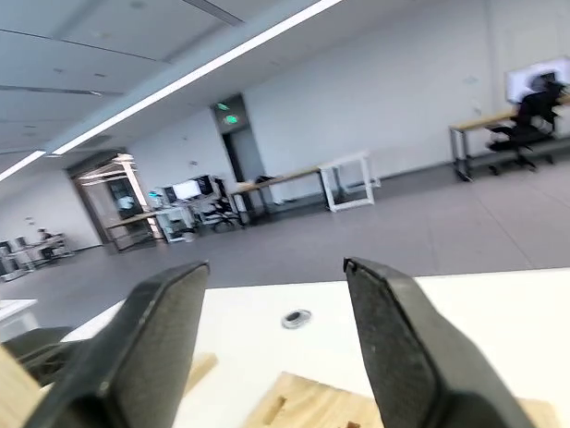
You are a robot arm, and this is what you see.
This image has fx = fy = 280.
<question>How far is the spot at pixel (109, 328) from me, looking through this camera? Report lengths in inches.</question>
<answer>2.3 inches</answer>
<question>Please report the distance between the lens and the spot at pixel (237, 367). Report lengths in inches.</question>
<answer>15.5 inches</answer>
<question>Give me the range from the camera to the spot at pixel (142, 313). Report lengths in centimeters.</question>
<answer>6.1 centimeters</answer>
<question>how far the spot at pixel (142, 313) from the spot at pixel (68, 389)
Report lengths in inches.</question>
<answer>0.7 inches</answer>
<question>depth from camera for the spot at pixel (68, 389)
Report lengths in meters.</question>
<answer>0.049 meters</answer>
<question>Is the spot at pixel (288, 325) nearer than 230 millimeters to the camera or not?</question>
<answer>No</answer>
